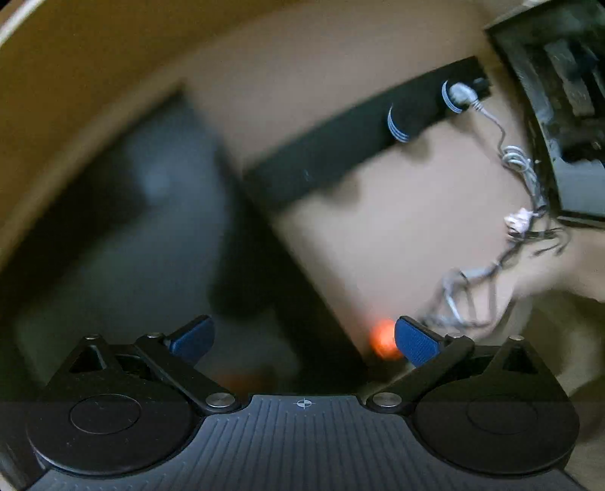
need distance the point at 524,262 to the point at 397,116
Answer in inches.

13.5 inches

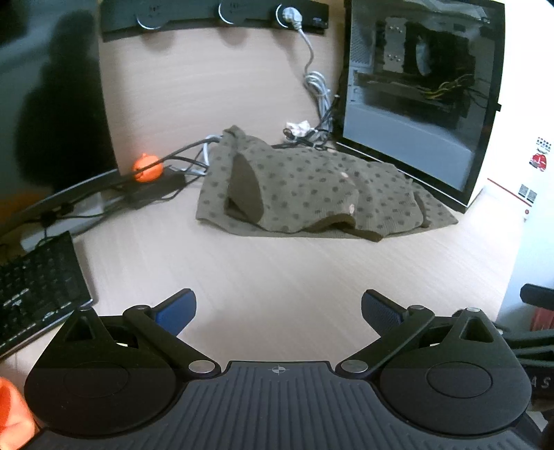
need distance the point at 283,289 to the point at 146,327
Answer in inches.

8.4 inches

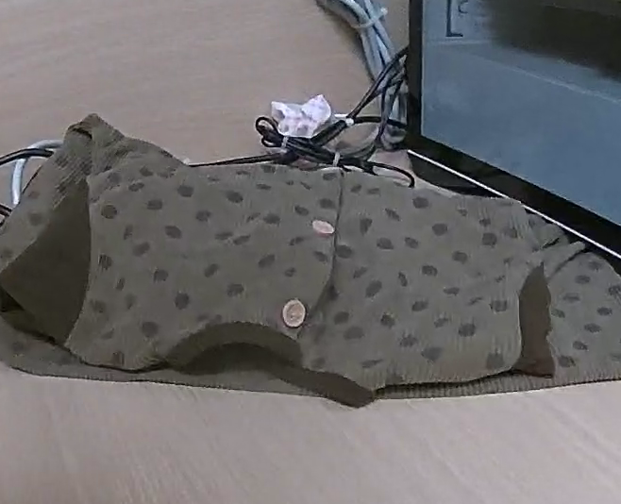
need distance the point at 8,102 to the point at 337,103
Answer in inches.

12.2 inches

